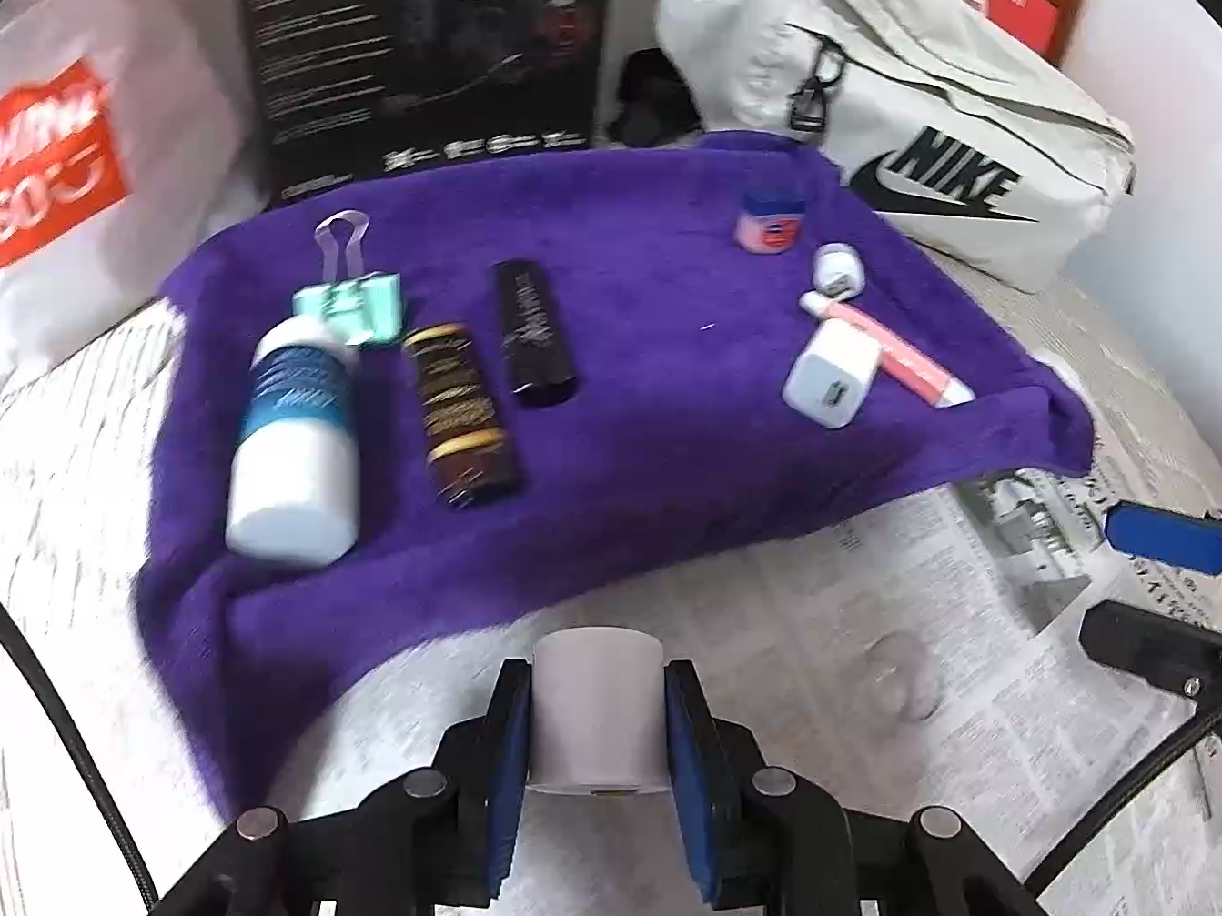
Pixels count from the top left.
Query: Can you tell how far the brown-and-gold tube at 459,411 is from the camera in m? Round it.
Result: It's roughly 0.17 m from the lens.
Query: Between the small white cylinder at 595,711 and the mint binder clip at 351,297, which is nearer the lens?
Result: The small white cylinder sits closer.
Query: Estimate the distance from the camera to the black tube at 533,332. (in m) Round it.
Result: The black tube at 533,332 sits about 0.19 m away.
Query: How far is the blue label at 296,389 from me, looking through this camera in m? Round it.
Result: It's roughly 0.14 m from the lens.
